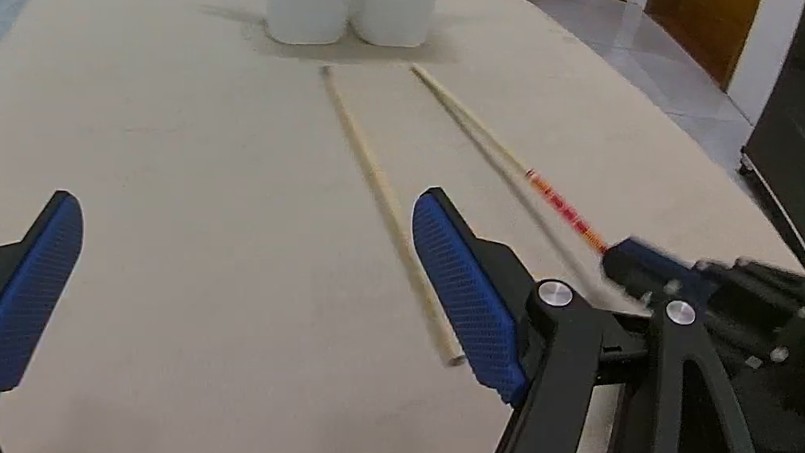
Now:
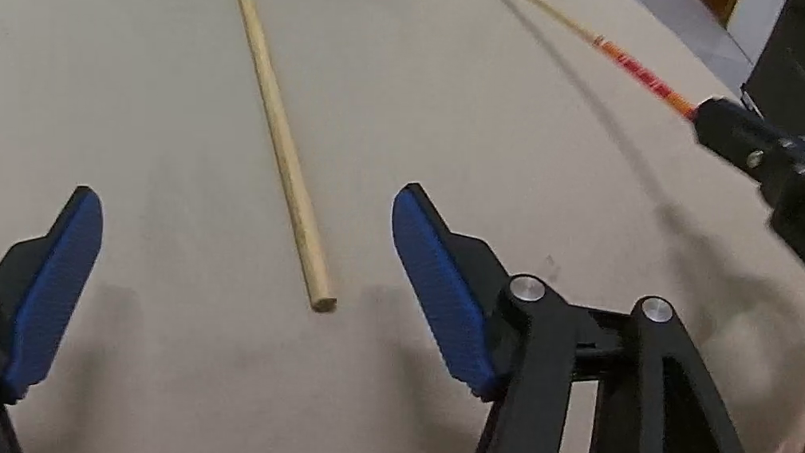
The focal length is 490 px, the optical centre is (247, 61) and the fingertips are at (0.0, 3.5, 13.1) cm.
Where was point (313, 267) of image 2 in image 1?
[444, 334]
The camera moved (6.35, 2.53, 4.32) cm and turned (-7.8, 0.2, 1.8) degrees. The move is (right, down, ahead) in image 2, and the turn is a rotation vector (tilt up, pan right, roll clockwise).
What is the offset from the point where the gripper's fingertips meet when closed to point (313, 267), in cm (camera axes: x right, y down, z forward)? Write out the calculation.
In image 1: (444, 334)
Lens distortion: too large to triangulate
Depth ≈ 14.1 cm
Right of the camera ≈ 2.1 cm
Down from the camera ≈ 6.4 cm
From the fingertips = (right, down, depth) − fingertips = (2.1, 6.4, 14.1) − (0.0, 3.5, 13.1) = (2.1, 2.9, 1.0) cm
Between the fingers? no
